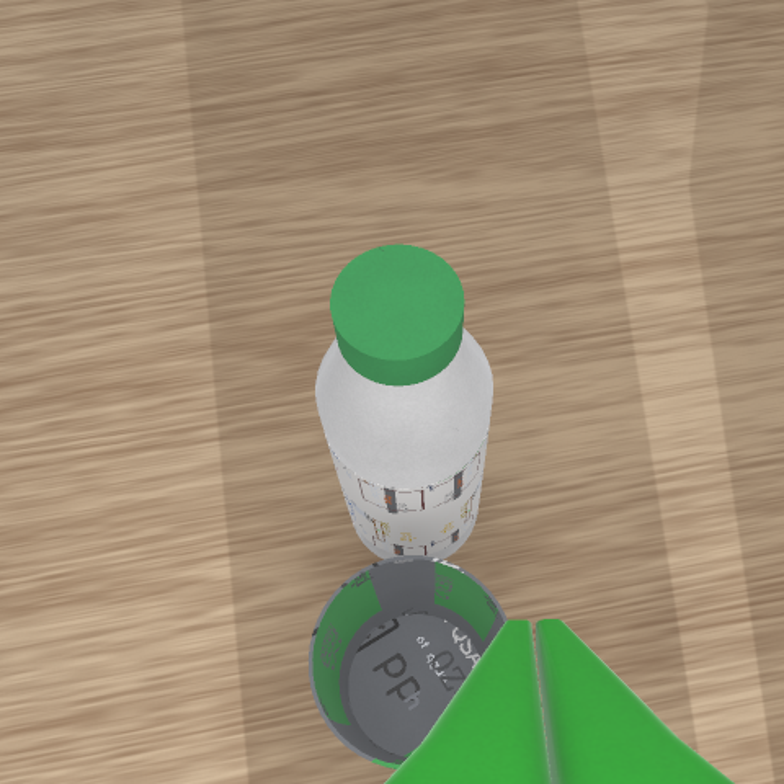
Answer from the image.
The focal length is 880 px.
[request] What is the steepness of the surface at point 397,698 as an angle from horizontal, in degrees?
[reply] 0
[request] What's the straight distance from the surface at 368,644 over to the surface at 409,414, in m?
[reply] 0.124
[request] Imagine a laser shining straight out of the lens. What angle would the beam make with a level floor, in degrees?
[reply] 65
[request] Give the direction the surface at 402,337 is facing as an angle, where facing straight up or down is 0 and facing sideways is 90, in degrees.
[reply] 0
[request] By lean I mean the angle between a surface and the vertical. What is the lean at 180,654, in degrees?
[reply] 90
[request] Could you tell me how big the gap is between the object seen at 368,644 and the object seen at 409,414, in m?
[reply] 0.012
